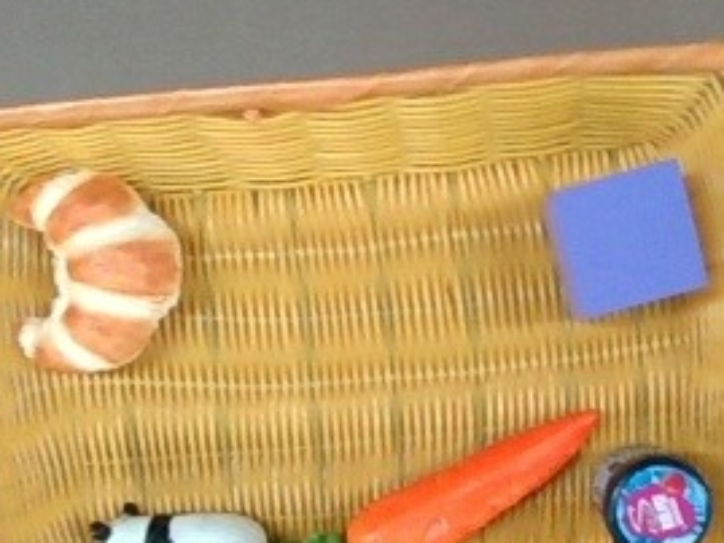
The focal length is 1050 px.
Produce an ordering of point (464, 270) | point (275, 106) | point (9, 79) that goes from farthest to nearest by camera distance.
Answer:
point (9, 79) → point (464, 270) → point (275, 106)

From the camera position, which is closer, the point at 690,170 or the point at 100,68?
the point at 690,170

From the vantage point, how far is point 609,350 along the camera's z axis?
20.87 inches

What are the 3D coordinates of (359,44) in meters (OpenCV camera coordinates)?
(0.001, -0.115, 0.560)

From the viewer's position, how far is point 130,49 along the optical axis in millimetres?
575

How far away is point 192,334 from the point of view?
1.837 feet

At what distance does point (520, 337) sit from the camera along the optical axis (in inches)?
21.18

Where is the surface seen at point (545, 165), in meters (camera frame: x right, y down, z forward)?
(0.095, -0.054, 0.542)

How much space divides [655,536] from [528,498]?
0.097 meters

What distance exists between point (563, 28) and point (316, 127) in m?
0.140

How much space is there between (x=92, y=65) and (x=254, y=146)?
10.7cm

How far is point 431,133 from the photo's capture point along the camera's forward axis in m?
0.523

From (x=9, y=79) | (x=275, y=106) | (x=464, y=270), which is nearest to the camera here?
(x=275, y=106)

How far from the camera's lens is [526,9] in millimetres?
550

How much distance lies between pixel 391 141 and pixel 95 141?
141mm

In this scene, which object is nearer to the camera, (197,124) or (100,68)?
(197,124)

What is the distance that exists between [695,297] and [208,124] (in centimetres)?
25.0

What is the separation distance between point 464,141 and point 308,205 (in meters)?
0.089

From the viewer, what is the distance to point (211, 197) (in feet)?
1.849

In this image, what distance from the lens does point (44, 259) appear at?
56.4cm

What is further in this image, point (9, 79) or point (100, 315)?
point (9, 79)

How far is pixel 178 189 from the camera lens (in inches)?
22.16

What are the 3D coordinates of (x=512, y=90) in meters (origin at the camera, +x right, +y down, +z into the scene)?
(0.071, -0.083, 0.495)
